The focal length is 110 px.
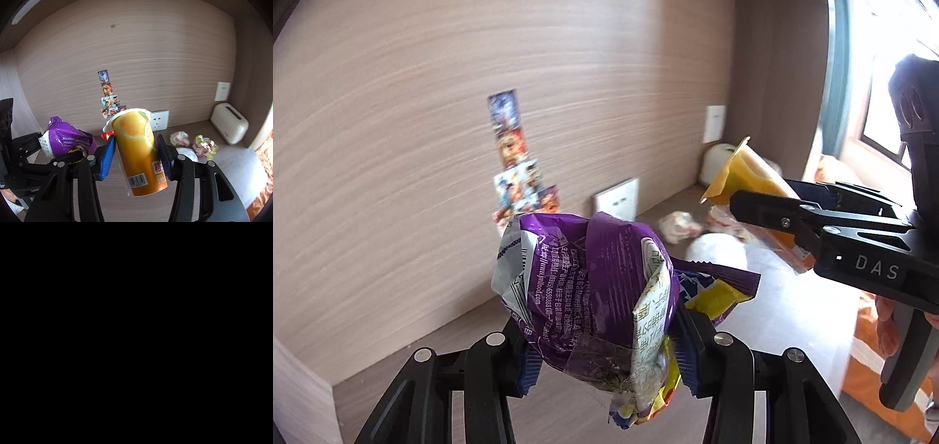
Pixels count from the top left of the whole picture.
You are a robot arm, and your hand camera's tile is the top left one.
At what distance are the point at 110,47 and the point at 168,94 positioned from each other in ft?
0.739

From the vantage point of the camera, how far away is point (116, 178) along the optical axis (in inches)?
9.87

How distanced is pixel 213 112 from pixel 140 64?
36.3cm

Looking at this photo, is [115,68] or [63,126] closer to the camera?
[63,126]

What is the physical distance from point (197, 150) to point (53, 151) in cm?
34.3

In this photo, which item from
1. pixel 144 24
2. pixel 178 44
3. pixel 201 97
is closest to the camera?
pixel 144 24

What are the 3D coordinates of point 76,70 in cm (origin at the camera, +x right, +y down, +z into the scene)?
(-17.4, -12.2, 25.3)

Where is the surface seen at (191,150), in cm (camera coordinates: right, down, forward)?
(15.6, 10.8, 25.2)

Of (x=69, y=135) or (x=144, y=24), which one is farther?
(x=144, y=24)

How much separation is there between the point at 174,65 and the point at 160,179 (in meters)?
0.288

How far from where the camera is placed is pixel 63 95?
28.9 cm

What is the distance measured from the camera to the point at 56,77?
0.251 meters

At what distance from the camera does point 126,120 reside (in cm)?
11.3

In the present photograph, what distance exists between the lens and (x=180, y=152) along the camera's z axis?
24.4 centimetres

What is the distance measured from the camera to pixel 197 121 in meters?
0.402

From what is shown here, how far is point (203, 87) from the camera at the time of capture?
0.312m

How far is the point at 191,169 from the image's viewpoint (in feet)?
0.198
